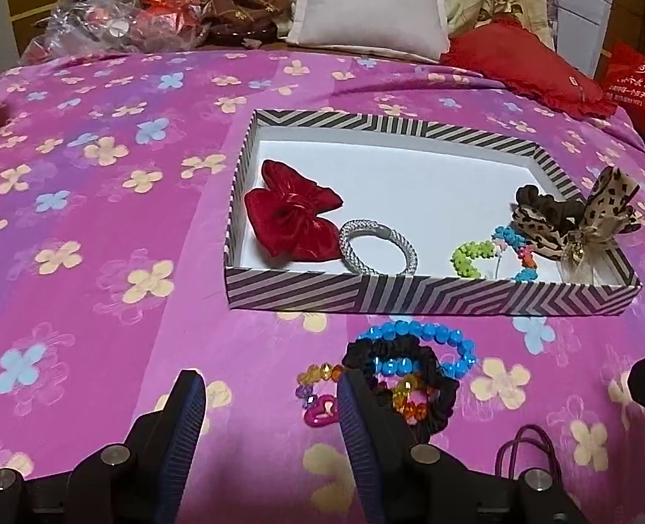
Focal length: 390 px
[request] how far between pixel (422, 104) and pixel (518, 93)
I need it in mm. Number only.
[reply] 313
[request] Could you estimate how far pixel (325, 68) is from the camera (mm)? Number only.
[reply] 586
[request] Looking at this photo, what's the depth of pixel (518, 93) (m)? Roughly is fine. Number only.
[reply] 0.67
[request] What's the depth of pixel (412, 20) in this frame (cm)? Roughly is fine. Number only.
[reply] 83
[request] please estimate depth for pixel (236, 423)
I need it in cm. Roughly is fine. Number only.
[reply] 19
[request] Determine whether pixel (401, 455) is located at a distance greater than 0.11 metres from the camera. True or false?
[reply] false
